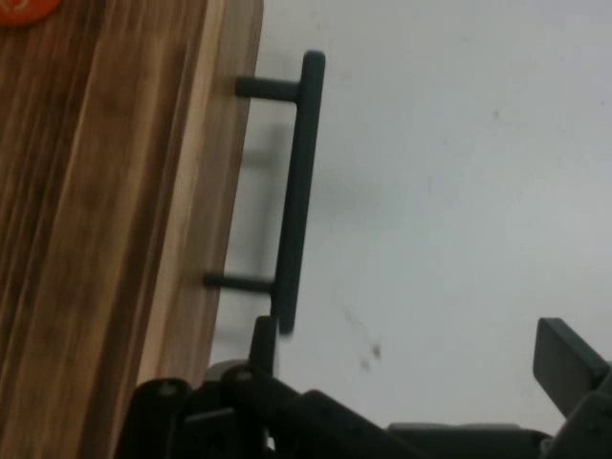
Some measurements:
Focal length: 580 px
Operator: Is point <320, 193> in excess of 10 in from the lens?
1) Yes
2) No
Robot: 1
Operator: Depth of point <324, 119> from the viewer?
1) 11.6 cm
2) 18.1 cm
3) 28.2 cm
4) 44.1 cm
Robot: 4
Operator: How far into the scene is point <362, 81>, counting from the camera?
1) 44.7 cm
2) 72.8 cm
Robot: 1
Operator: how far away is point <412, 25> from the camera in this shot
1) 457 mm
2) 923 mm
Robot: 1
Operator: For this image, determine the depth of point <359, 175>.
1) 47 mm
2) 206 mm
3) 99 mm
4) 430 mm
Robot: 4
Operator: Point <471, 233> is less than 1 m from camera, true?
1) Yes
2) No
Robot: 1
